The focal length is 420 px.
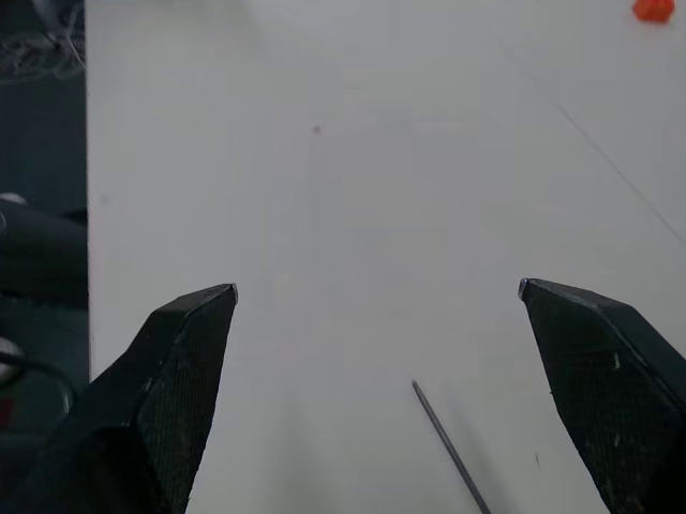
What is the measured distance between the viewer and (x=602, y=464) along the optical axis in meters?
0.071

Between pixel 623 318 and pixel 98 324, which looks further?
pixel 98 324

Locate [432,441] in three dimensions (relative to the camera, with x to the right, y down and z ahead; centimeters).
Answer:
(4.4, 8.7, 19.9)

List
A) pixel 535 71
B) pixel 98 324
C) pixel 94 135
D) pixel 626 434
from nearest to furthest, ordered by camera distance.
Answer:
pixel 626 434 → pixel 98 324 → pixel 94 135 → pixel 535 71

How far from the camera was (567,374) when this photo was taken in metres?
0.082

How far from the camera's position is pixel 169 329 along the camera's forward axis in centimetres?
7.1

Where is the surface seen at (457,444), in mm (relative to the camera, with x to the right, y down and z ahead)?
(56, 88, 199)

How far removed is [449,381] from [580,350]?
5.72 inches

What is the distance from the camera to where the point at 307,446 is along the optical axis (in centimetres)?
17.8

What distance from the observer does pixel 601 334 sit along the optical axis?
7.1 centimetres

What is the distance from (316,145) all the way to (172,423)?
0.273 meters

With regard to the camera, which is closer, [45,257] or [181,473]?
[181,473]

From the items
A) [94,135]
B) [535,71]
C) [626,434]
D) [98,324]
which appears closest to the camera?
[626,434]

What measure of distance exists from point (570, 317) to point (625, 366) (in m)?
0.016

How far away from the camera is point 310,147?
0.312 m

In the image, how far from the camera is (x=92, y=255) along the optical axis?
0.819 ft

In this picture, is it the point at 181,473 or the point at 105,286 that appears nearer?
the point at 181,473

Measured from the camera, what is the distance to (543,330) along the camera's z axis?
0.092m

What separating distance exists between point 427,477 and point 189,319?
0.157 meters

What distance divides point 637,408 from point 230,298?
0.080m

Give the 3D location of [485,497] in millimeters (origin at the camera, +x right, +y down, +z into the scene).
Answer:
(64, 106, 185)

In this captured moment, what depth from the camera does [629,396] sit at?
64 mm
